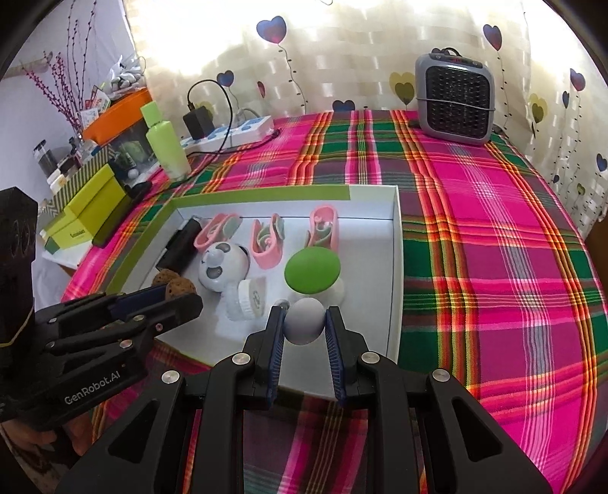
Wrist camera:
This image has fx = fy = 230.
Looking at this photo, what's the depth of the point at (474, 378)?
0.095 m
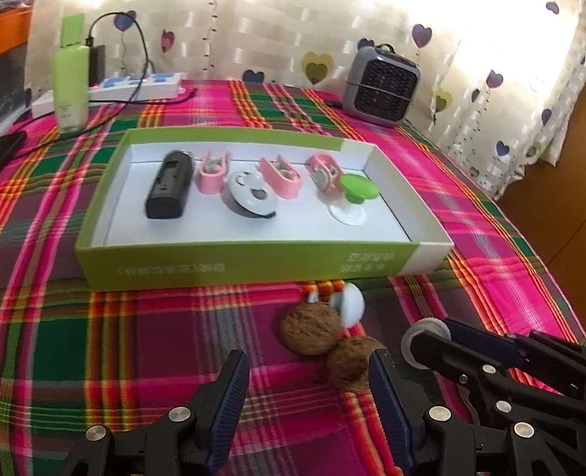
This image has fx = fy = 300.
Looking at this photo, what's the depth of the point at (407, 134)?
0.494 m
